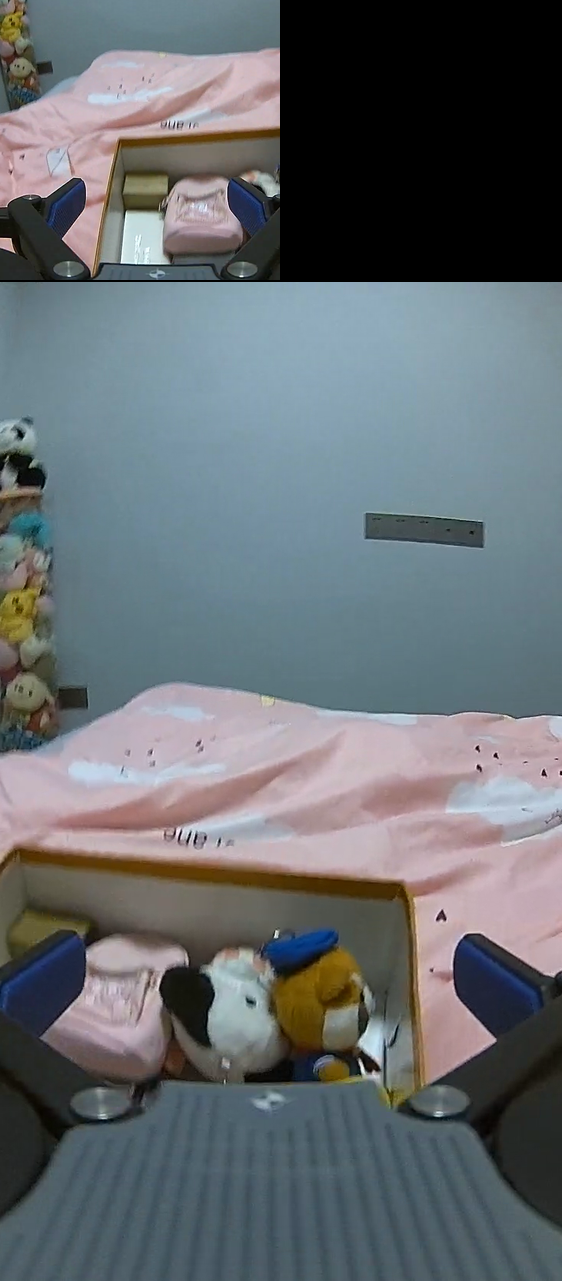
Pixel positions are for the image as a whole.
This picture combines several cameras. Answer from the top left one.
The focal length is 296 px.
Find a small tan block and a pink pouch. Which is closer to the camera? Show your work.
Small tan block: pixel (146, 187), depth ≈ 38.2 cm
Pink pouch: pixel (201, 218), depth ≈ 32.4 cm
Compare the depths: 32.4 < 38.2
Closer to the camera: pink pouch
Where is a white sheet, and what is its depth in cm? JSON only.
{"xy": [141, 238], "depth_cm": 33.9}
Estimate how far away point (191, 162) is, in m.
0.40
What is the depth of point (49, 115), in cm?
63.4
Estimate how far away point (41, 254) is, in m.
0.06
